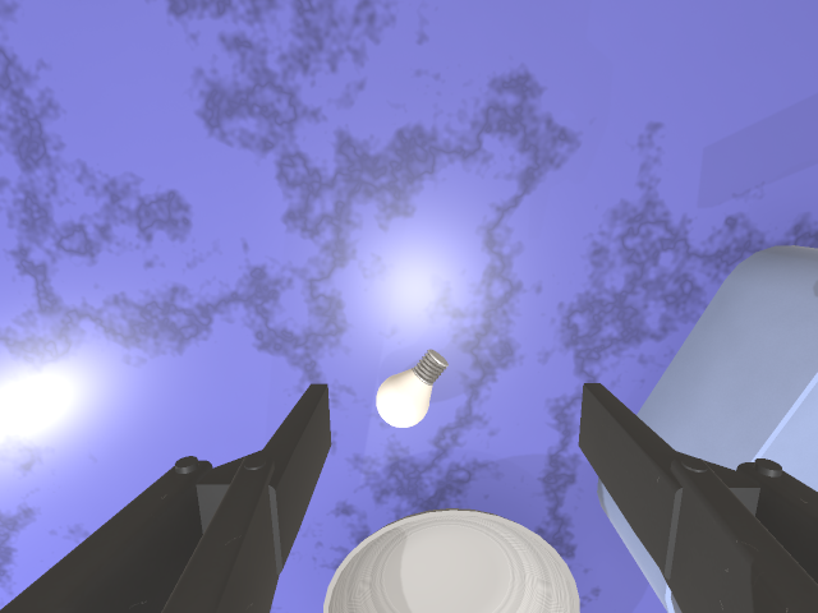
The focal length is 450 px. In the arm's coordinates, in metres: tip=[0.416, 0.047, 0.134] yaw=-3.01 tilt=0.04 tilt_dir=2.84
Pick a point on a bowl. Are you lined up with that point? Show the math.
Bowl: pixel (453, 568)
Going straight down, the gripper lands at: (434, 327)
Error right in the image ≈ 0.012 m
Error up in the image ≈ -0.157 m
Image right, in the arm's axes = (cos(yaw), sin(yaw)) = (cos(-3.01), sin(-3.01)) = (-0.991, -0.131)
Image up, in the arm's axes = (-sin(yaw), cos(yaw)) = (0.131, -0.991)
Move = error right * image right + error up * image up = 0.012 * (-0.991, -0.131) + (-0.157) * (0.131, -0.991) = (-0.032, 0.154) m
Target = tip + move = (0.416, 0.047) + (-0.032, 0.154) = (0.384, 0.201) m
Distance to move = sqrt((-0.032)^2 + 0.154^2) = 0.157 m
Lined up (within 0.02 m)? 0.157 >= 0.02, so no
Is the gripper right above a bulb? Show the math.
Bulb: pixel (409, 391)
Going straight down, the gripper lands at: (434, 327)
Error right in the image ≈ -0.015 m
Error up in the image ≈ -0.026 m
Image right, in the arm's axes = (cos(yaw), sin(yaw)) = (cos(-3.01), sin(-3.01)) = (-0.991, -0.131)
Image up, in the arm's axes = (-sin(yaw), cos(yaw)) = (0.131, -0.991)
Move = error right * image right + error up * image up = -0.015 * (-0.991, -0.131) + (-0.026) * (0.131, -0.991) = (0.011, 0.028) m
Target = tip + move = (0.416, 0.047) + (0.011, 0.028) = (0.427, 0.075) m
Distance to move = sqrt(0.011^2 + 0.028^2) = 0.030 m
Lined up (within 0.02 m)? 0.030 >= 0.02, so no
